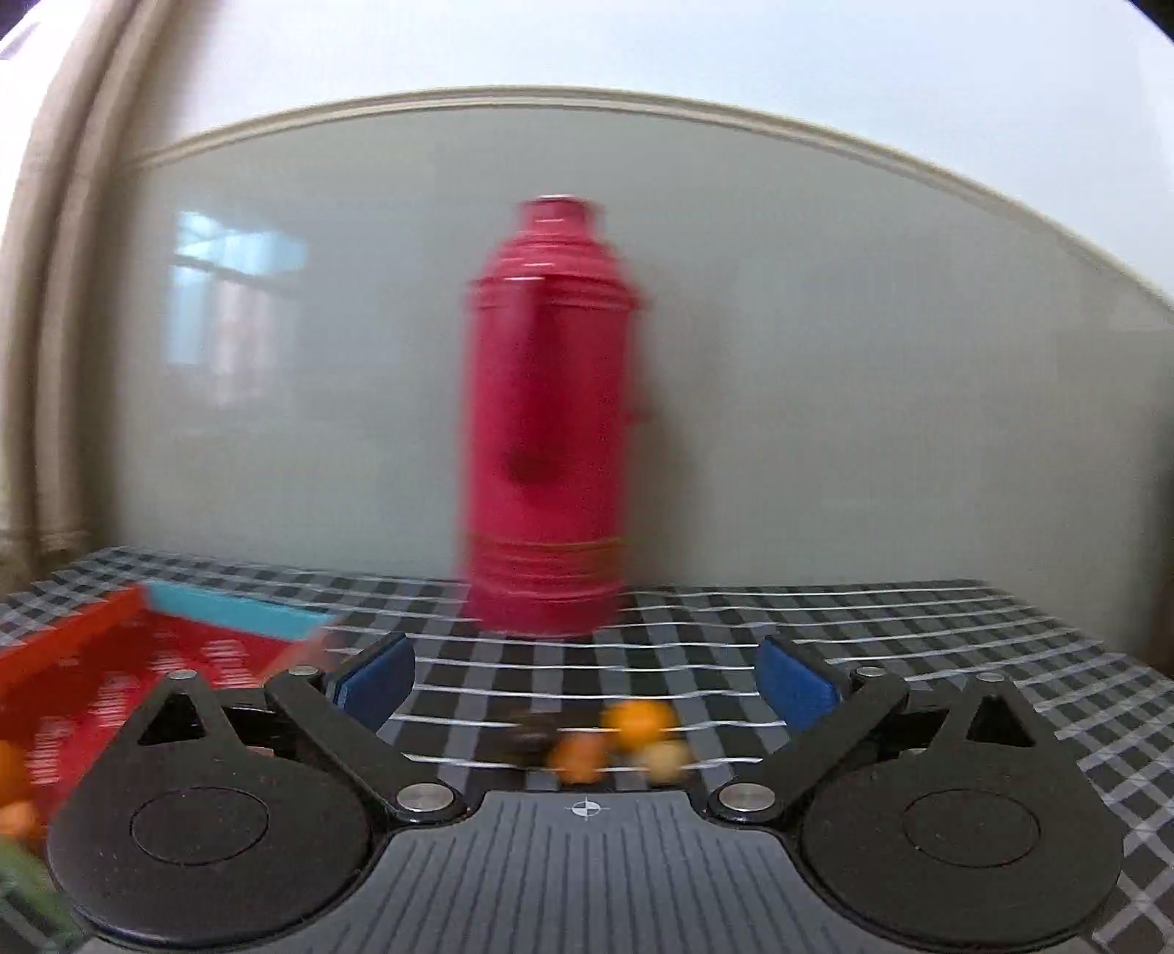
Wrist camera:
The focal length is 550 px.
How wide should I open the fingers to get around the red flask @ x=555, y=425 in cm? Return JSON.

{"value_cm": 13.3}

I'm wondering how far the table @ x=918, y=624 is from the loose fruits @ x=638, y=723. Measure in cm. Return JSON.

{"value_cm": 35.0}

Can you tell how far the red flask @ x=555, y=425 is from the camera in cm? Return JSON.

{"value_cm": 39.0}

